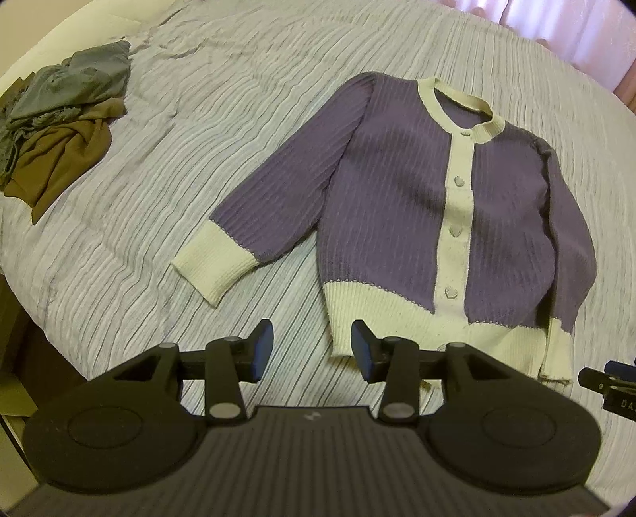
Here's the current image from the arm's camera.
From where the picture was taken, the spot at (399, 275) is about 31.3 cm away.
The distance from the camera to the grey-striped bedspread seen at (179, 158) is 43.3 cm.
Of the spot at (299, 2) and the purple ribbed cardigan seen at (397, 183), the more remote from the camera is the spot at (299, 2).
The picture puts the spot at (373, 306) at a depth of 28.9 cm.
The front-to-back separation from the spot at (391, 314) back to the spot at (318, 78) is 22.7 cm.
Along the camera's viewing axis, the spot at (395, 249) is 32.9 cm out.
